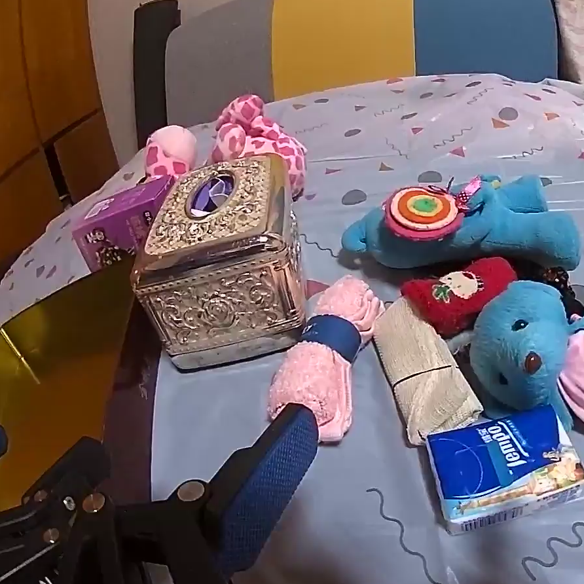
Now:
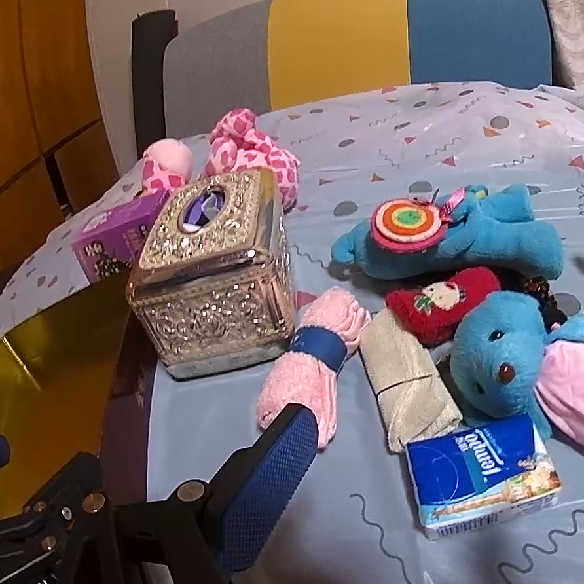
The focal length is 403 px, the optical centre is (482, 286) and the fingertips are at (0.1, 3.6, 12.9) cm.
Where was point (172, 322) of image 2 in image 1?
[178, 310]
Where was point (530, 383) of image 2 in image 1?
[554, 373]
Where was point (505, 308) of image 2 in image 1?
[528, 297]
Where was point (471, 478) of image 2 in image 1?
[496, 470]
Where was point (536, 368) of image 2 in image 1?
[561, 359]
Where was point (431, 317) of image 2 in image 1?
[449, 307]
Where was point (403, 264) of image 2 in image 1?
[418, 252]
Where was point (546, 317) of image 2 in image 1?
[567, 308]
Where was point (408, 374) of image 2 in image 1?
[426, 364]
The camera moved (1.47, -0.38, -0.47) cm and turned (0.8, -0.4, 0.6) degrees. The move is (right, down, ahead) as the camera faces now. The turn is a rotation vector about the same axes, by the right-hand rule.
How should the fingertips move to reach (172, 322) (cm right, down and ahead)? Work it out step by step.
Same point in image 1: (178, 310)
Lens distortion: too large to triangulate
Estimated depth: about 22.1 cm
Right of the camera: about -21.8 cm
Down from the camera: about 2.5 cm
From the fingertips = (right, down, depth) - fingertips = (-21.8, 2.5, 22.1) - (0.1, 3.6, 12.9) = (-21.9, -1.1, 9.2) cm
If I closed now, would that point be between the fingertips? no
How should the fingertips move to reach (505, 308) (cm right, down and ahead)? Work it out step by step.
Same point in image 1: (528, 297)
Lens distortion: small
Without the rotation = (528, 297) rotated by (-0.8, 0.4, -0.6) degrees = (531, 302)
Shift in x = 531 - 505 = 26 px
Pixels from centre = 531 - 482 = 49 px
Depth = (focal length * move right - pixels from centre * move ahead) / shift = (403 * 1.47 - 49 * (-0.47)) / 26 = (592.41 - (-23.03)) / 26 = 615.44 / 26 = 23.7 cm
Right of the camera = (x - centre x) * depth / focal length = (505 - 482) * 23.7 / 403 = 1.4 cm
Down from the camera = (y - centre y) * depth / focal length = (308 - 286) * 23.7 / 403 = 1.3 cm
From the fingertips = (right, down, depth) - fingertips = (1.4, 1.3, 23.7) - (0.1, 3.6, 12.9) = (1.3, -2.3, 10.8) cm
If I closed now, would that point be between the fingertips? no
